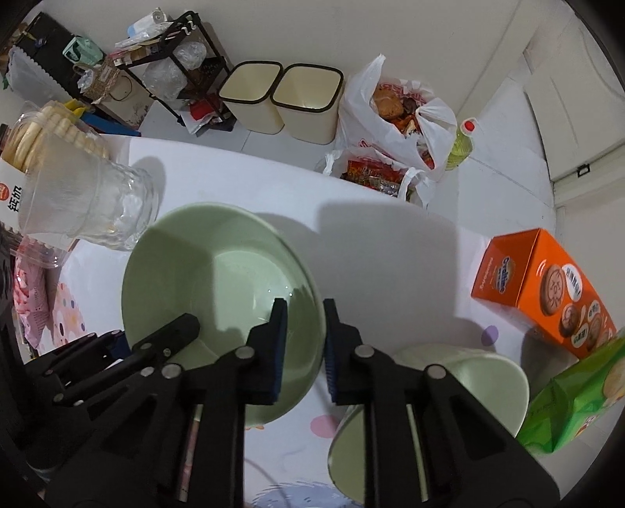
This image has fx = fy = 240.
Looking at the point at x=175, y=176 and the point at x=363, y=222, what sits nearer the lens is the point at x=363, y=222.
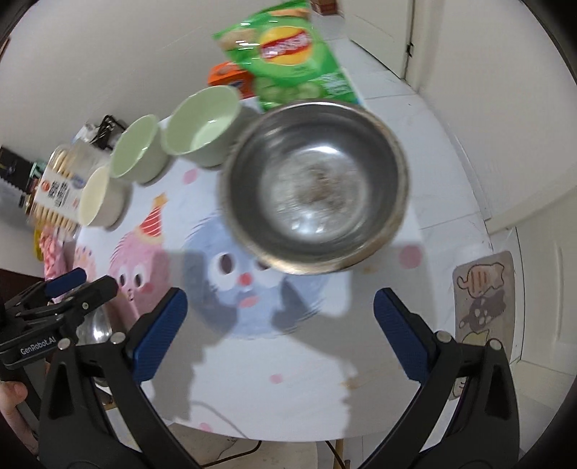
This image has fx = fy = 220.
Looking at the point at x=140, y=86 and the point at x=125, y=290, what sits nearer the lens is the point at x=125, y=290.
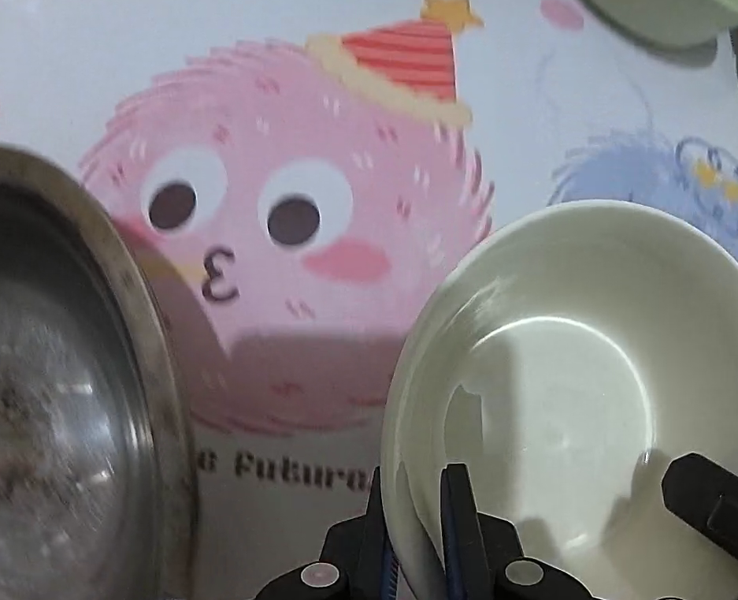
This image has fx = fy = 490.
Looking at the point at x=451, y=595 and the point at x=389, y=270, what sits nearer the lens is the point at x=451, y=595.
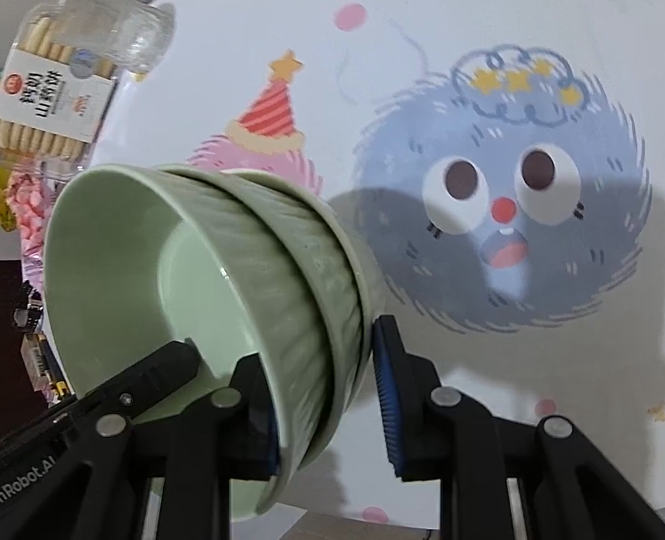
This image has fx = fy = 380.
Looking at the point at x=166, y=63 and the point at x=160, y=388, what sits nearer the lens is the point at x=160, y=388.
